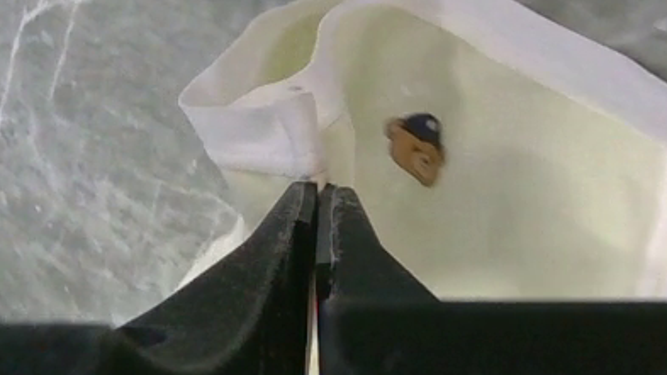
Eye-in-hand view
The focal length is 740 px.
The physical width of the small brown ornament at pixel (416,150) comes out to 0.016 m.
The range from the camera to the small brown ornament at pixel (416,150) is 0.209 m.
